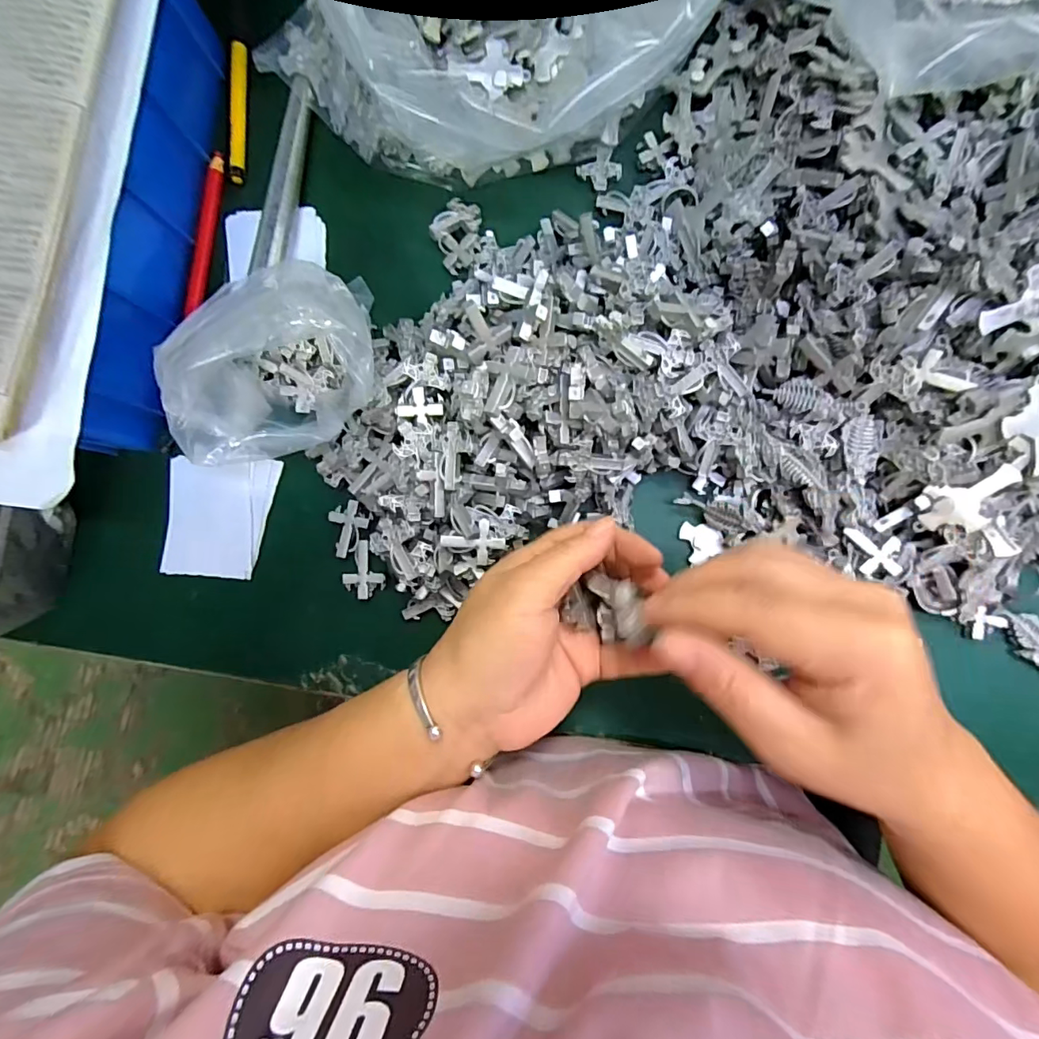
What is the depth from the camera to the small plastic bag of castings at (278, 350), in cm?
26.8
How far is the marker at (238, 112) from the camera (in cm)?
32.4
